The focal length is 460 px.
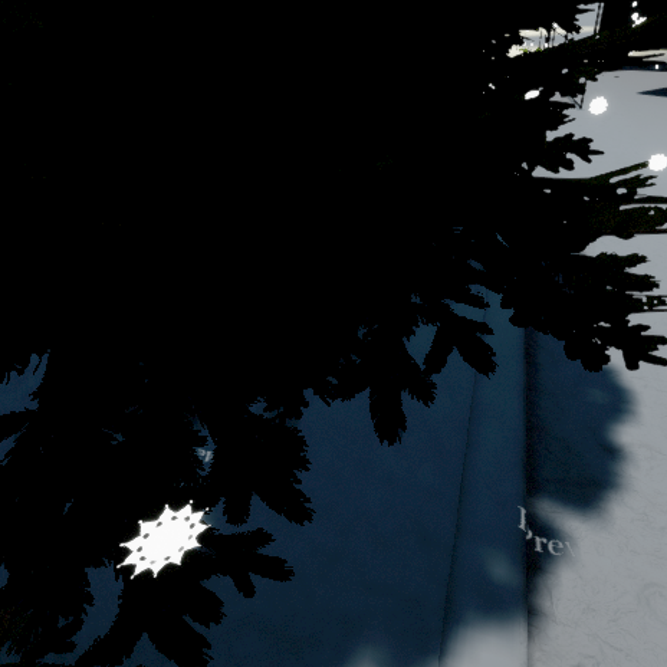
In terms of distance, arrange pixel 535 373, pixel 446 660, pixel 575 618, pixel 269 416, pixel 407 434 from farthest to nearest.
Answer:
pixel 535 373, pixel 269 416, pixel 407 434, pixel 575 618, pixel 446 660

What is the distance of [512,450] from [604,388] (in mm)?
1206

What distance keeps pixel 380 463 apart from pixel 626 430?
1798 millimetres

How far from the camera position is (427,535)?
8.53ft

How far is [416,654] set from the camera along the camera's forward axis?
213cm

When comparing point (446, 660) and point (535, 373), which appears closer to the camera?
point (446, 660)

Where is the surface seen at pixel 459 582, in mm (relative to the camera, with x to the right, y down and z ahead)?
(640, 1261, 2326)

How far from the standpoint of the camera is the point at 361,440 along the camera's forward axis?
3.22 meters

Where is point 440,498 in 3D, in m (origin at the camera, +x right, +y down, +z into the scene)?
(0.65, 1.00, 2.77)

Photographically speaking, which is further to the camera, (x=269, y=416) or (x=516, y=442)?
(x=269, y=416)

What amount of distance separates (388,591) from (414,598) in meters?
0.13

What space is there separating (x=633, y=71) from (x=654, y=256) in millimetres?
18465

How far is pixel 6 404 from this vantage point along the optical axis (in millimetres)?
4162

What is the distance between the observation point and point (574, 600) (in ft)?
7.76

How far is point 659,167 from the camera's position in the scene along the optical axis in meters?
4.08

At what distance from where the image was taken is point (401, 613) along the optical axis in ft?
7.48

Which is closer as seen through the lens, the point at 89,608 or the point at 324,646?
the point at 324,646

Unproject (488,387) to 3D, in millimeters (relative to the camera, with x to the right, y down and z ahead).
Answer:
(1177, 411, 3448)

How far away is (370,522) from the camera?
2.69 metres

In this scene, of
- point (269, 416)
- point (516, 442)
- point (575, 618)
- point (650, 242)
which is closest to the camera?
point (575, 618)

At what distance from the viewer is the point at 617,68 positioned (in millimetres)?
1414

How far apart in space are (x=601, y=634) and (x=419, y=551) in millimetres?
935

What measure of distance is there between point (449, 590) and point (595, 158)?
9.00 m
